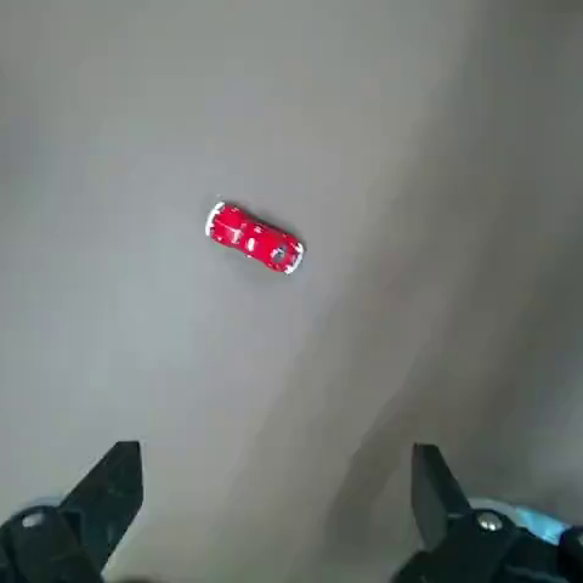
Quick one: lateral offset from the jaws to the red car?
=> Left: 84 mm.
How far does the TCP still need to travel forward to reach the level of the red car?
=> About 406 mm.
